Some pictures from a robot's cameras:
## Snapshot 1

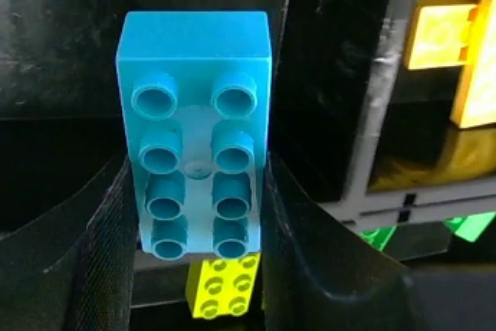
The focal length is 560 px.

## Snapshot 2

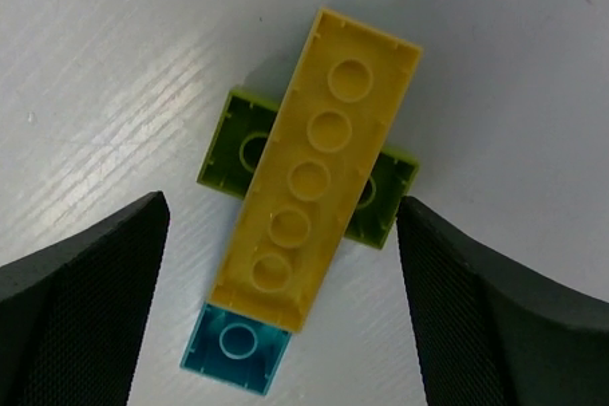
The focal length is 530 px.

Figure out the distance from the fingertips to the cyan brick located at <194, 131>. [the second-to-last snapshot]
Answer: Something like 25 mm.
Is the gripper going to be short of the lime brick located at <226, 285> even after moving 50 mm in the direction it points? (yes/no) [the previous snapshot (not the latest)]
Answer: no
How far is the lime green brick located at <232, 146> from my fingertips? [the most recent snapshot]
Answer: Around 24 mm, I'd say.
